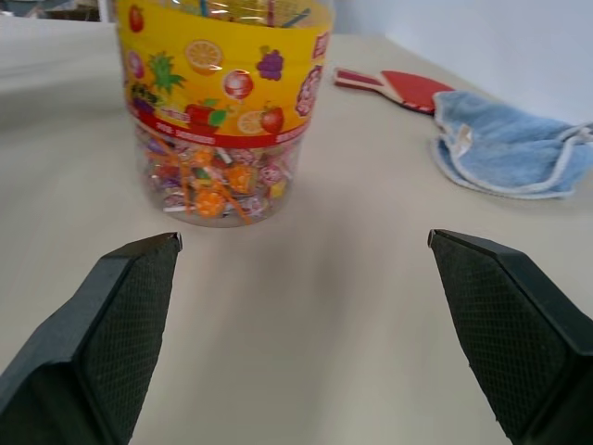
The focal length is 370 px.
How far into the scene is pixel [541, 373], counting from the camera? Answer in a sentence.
The estimated depth of pixel [541, 373] from the camera is 61 mm.
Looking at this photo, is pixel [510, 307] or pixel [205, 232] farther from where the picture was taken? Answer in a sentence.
In this photo, of pixel [510, 307] and pixel [205, 232], the more distant one is pixel [205, 232].
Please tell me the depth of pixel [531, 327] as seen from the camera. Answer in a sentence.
In camera coordinates, pixel [531, 327] has a depth of 64 mm.
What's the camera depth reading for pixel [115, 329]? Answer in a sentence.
From the lens, pixel [115, 329] is about 64 mm away.
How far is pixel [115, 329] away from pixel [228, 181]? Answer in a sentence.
A straight line from pixel [115, 329] to pixel [228, 181] would be 178 mm long.
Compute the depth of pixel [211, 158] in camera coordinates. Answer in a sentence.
Along the camera's viewing axis, pixel [211, 158] is 221 mm out.
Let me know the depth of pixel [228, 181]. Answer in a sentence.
Pixel [228, 181] has a depth from the camera of 236 mm.
